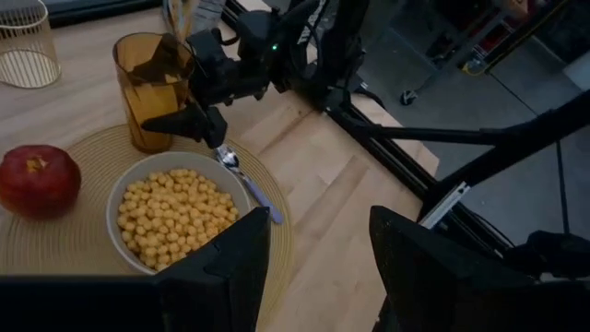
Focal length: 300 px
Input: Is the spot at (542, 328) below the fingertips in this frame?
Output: yes
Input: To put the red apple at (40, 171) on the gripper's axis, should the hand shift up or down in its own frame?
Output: down
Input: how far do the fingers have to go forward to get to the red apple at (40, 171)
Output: ~0.192 m
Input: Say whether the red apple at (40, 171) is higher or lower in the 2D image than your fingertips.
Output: higher
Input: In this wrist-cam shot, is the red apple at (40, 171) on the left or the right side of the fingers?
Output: left
